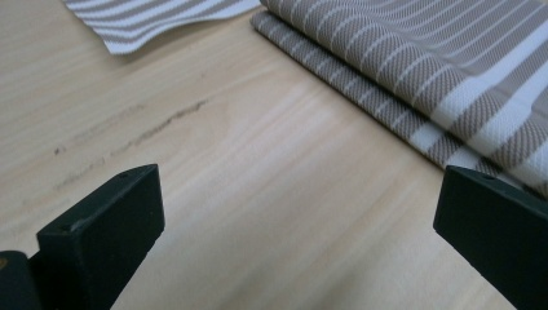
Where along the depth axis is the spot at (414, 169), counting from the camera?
approx. 161 mm
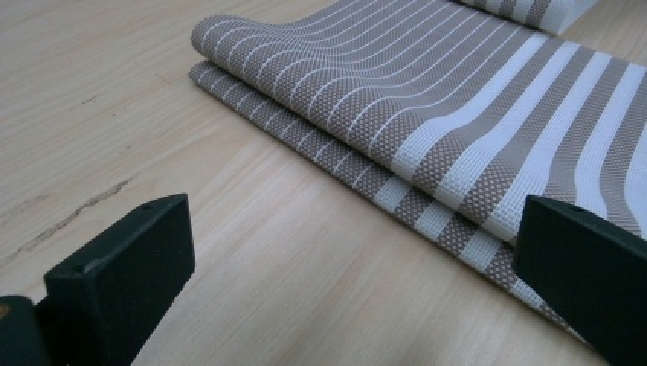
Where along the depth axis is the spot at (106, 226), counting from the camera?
approx. 159 mm
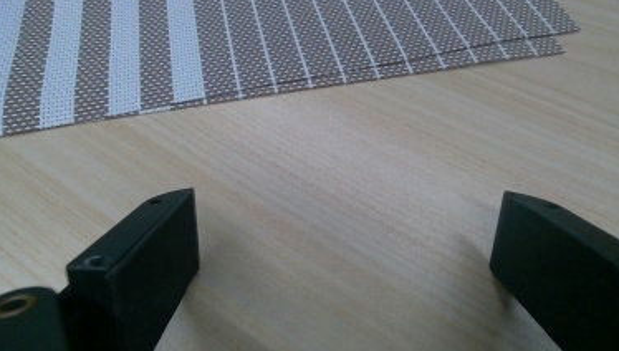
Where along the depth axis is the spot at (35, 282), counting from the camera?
approx. 98 mm
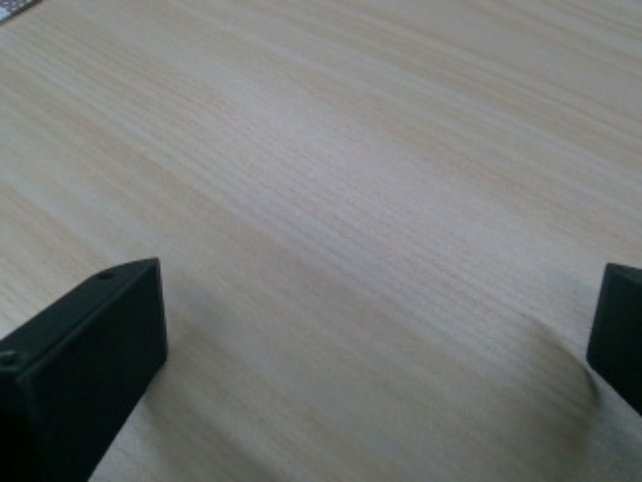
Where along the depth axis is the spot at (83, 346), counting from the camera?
approx. 61 mm
